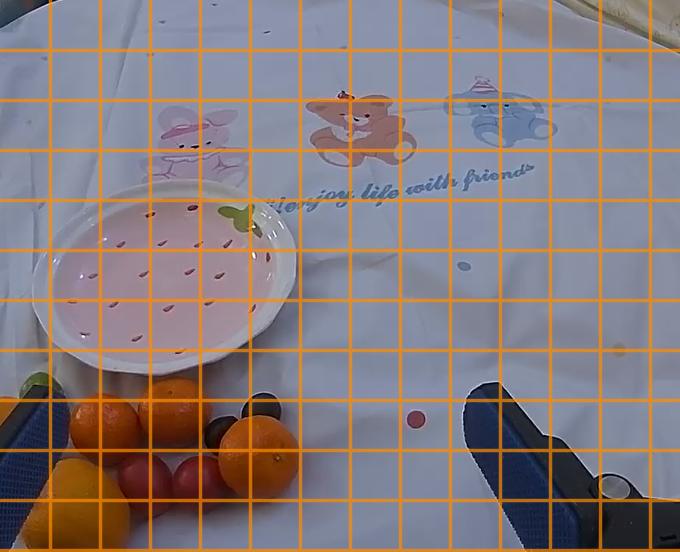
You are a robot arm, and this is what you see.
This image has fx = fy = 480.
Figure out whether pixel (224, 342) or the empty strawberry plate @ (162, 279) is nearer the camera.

pixel (224, 342)

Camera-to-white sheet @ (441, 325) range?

31.5 cm

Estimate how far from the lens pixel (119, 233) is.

37.3 cm

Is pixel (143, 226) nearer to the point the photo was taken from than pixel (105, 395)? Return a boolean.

false

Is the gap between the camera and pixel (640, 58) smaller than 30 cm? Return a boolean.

false

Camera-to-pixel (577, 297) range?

32.1 cm

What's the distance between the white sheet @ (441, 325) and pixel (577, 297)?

10.8 cm

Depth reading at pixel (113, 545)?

19.0 cm

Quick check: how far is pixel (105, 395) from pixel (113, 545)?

9.4 cm

